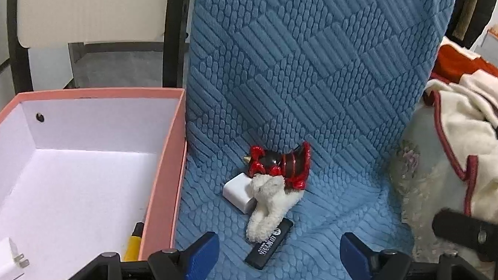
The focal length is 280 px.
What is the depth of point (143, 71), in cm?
143.9
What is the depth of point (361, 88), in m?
0.396
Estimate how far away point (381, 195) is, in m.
0.452
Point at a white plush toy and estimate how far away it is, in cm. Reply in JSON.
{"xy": [268, 200], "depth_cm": 36.0}
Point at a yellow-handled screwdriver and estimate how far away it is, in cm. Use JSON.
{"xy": [133, 243], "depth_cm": 28.4}
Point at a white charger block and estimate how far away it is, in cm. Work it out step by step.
Location: (239, 196)
Opposite edges: (228, 181), (255, 203)
Span in pixels = √((255 - 228)² + (203 - 181)²) = 35 px
Physical span ≈ 4.8 cm
Depth = focal length · physical span / span in pixels = 280 · 4.8 / 35 = 38.4 cm
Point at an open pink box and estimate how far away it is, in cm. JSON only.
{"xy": [163, 193], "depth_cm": 25.7}
